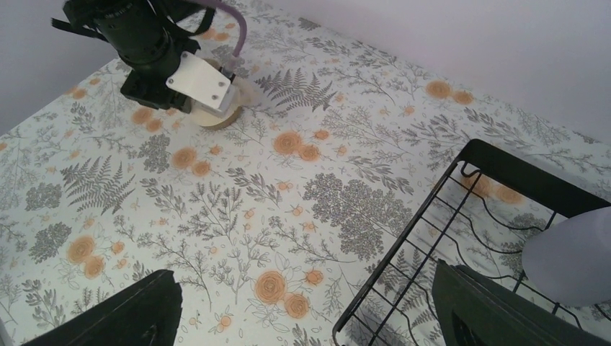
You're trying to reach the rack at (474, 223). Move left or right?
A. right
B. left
A.
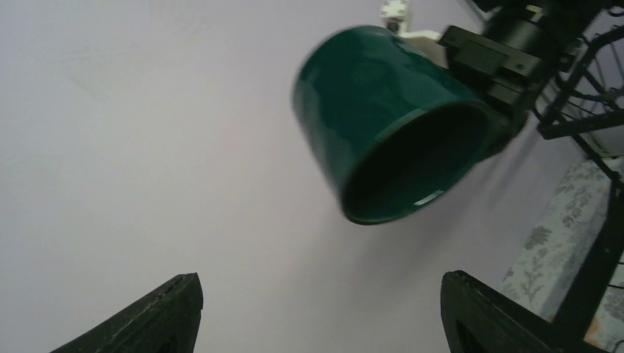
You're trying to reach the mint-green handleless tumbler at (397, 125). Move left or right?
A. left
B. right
B.
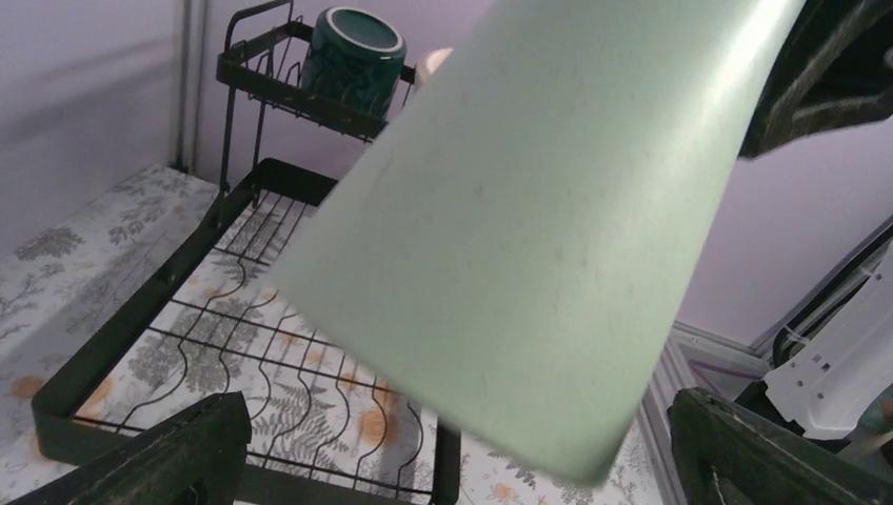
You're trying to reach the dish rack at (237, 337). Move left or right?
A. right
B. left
B.
